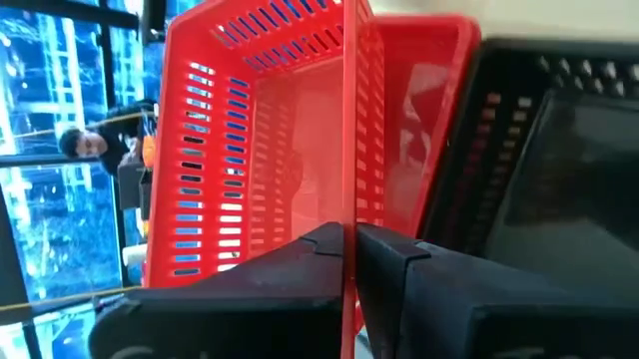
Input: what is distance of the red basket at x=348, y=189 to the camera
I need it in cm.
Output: 10.4
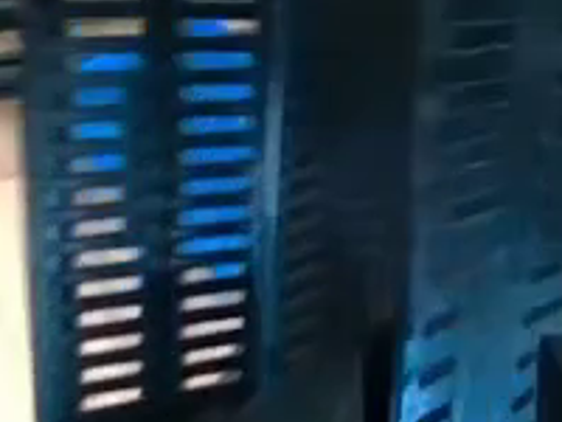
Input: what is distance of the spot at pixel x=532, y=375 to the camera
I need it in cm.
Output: 12.7
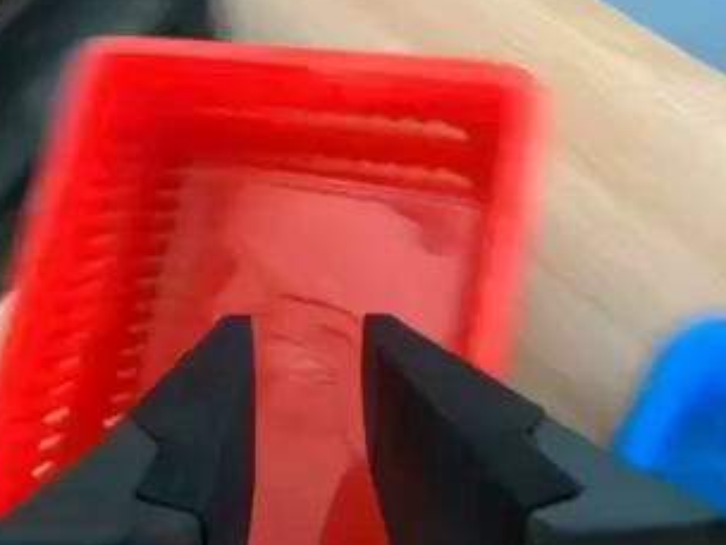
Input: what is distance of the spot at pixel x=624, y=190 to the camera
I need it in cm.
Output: 23.2
